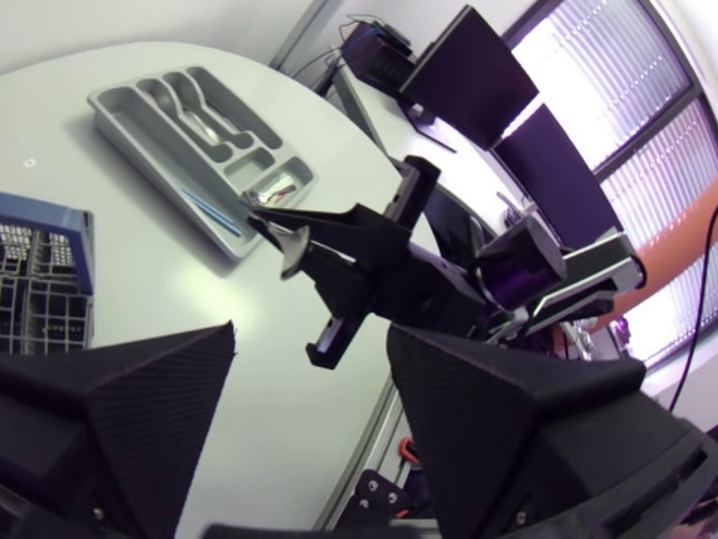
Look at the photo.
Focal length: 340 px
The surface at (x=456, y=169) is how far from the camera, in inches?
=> 54.8in
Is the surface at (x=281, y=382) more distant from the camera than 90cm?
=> no
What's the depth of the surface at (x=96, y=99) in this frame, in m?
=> 0.341m
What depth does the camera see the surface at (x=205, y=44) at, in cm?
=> 79.0cm
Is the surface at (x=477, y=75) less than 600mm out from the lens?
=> no
